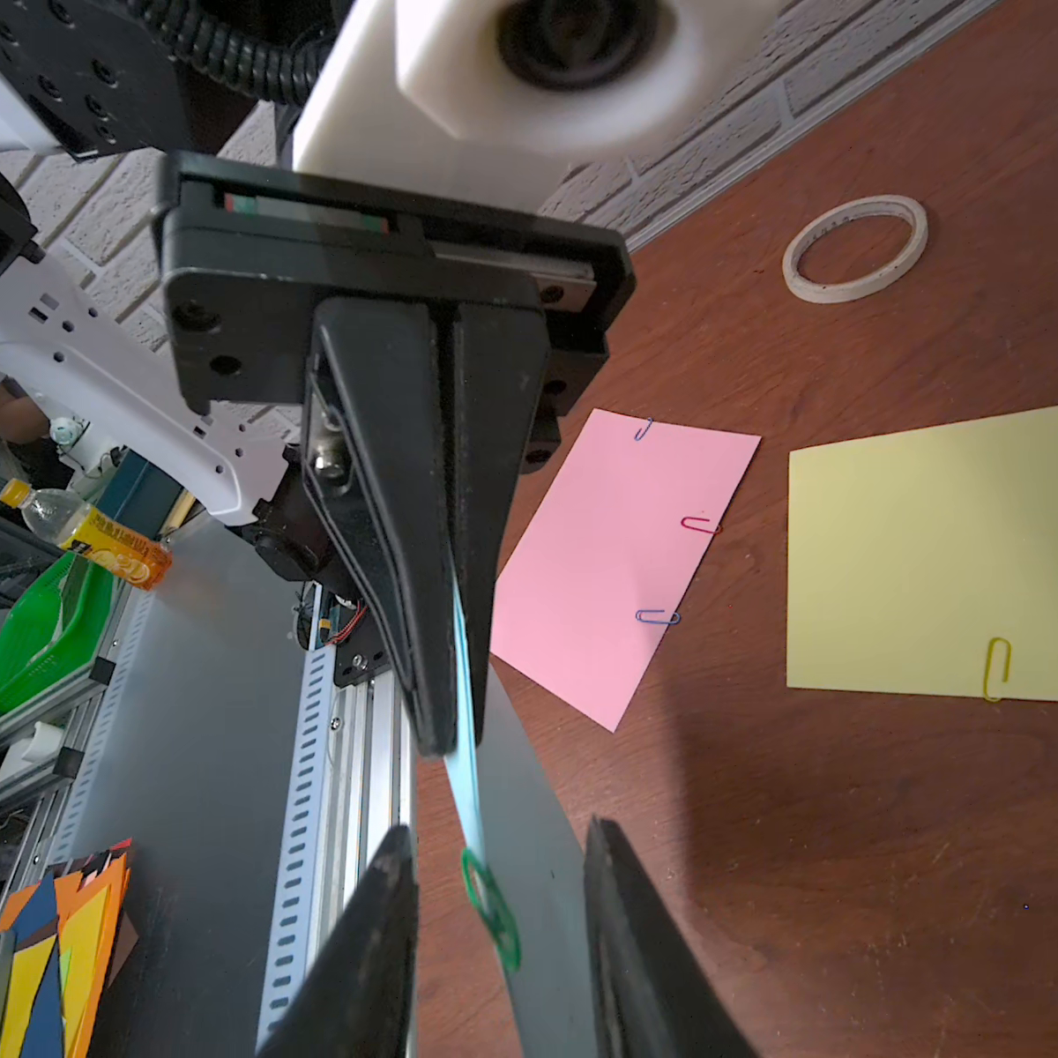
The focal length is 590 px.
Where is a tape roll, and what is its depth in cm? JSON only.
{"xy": [902, 207], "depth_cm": 42.4}
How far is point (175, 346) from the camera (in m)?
0.128
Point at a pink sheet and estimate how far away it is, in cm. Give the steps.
Pixel: (608, 556)
Edges: (541, 683), (678, 426)
Span in pixels = sqrt((678 - 541)**2 + (683 - 426)**2) = 291 px
Real span ~ 20.4 cm
Distance = focal length * real span / span in pixels = 590 * 20.4 / 291 = 41.4 cm
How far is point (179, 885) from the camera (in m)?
0.512
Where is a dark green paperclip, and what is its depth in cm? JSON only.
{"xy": [479, 879], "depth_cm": 10.7}
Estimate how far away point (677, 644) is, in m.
0.365
